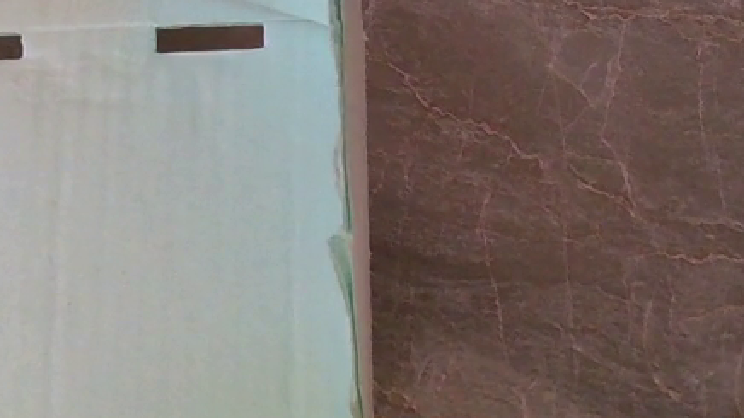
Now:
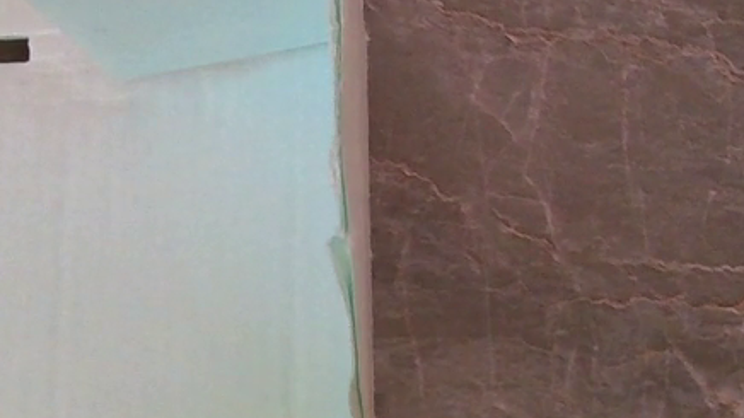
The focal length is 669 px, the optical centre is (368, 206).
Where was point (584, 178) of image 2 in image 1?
[660, 142]
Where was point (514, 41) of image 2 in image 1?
[591, 18]
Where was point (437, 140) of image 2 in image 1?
[517, 104]
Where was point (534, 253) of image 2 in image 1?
[612, 209]
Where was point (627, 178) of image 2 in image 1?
[703, 144]
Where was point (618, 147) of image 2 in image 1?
[694, 116]
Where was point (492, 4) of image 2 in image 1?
out of view
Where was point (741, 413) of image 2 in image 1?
out of view
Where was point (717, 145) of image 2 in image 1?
out of view
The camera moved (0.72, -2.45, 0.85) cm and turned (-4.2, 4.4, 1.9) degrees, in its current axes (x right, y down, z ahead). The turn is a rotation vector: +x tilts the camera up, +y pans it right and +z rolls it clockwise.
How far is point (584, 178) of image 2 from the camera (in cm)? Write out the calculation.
Same point in image 1: (660, 142)
Lens distortion: small
Corrected for the turn = (660, 142) rotated by (4.2, -4.4, -1.9) degrees = (600, 86)
Parallax in y = 86 − 178 = -92 px
Pixels from centre = 86 − 206 = -120 px
Depth = (focal length × move down − pixels from centre × move ahead) / parallax = (669 × (-2.45) − (-120) × 0.85) / (-92) = (-1639.05 − (-102)) / (-92) = -1537.05 / (-92) = 16.7 cm
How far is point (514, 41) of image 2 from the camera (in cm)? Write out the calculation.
Same point in image 1: (591, 18)
Lens distortion: small
Corrected for the turn = (591, 18) rotated by (4.2, -4.4, -1.9) degrees = (533, -38)
Parallax in y = -38 − 41 = -79 px
Pixels from centre = -38 − 206 = -244 px
Depth = (focal length × move down − pixels from centre × move ahead) / parallax = (669 × (-2.45) − (-244) × 0.85) / (-79) = (-1639.05 − (-207.4)) / (-79) = -1431.65 / (-79) = 18.1 cm
